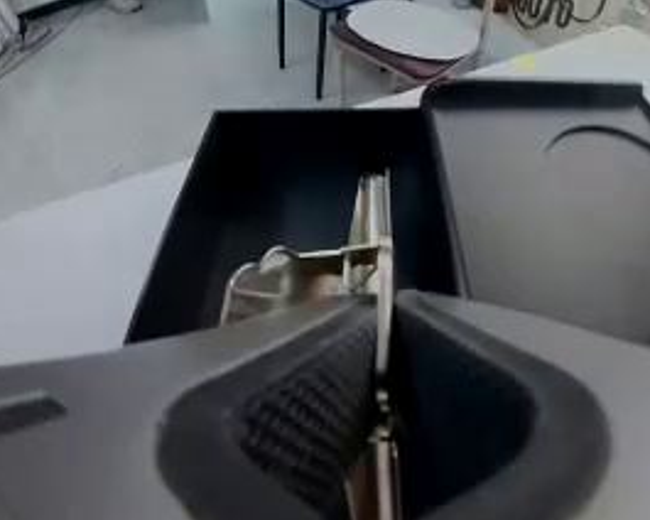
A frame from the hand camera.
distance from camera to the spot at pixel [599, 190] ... 0.138 m.
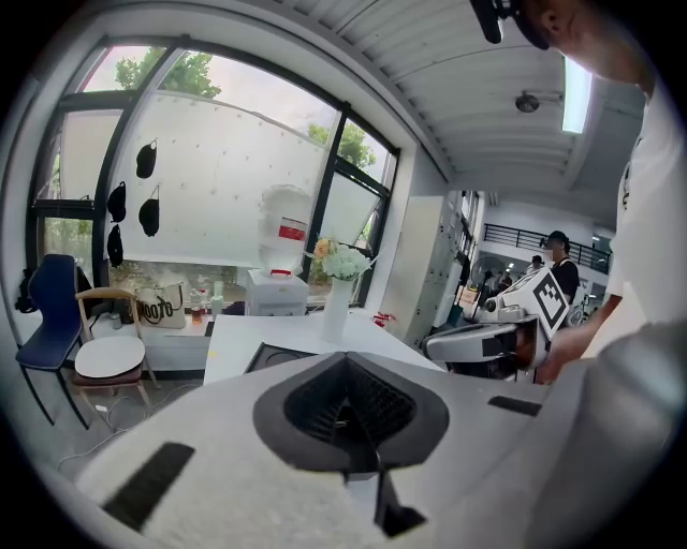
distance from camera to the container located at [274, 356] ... 0.335 m.
